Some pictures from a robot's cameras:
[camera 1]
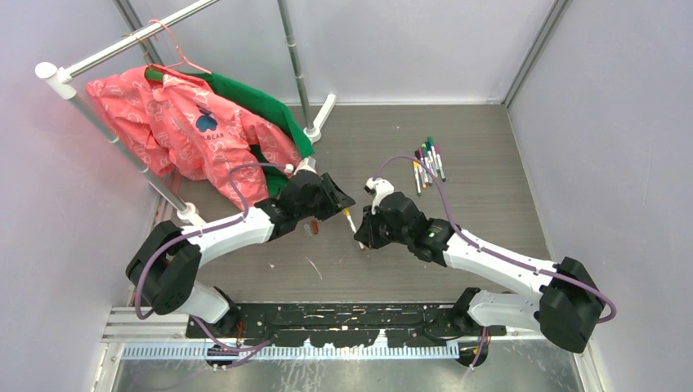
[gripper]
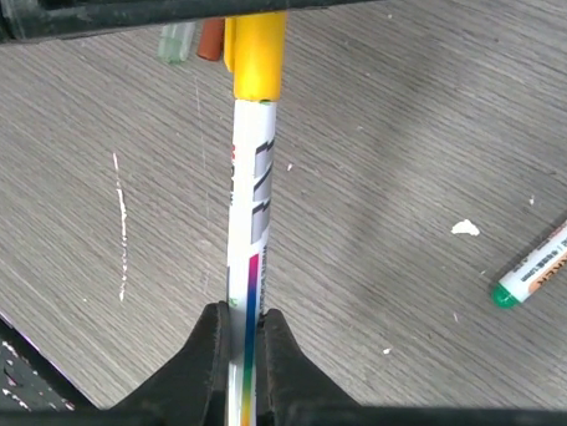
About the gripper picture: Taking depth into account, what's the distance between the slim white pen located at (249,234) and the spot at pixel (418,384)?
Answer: Somewhere around 139 mm.
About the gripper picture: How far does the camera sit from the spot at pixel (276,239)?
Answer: 257 mm, roughly.
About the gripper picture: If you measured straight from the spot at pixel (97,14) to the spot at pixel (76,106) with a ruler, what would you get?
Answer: I get 233 mm.
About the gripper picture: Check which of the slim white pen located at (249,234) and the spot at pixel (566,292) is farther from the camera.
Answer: The spot at pixel (566,292) is further away.
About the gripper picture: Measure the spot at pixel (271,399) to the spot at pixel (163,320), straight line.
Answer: About 208 mm, straight-line.
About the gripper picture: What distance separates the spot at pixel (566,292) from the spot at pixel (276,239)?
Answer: I get 123 mm.
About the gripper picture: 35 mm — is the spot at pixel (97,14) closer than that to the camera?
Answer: no
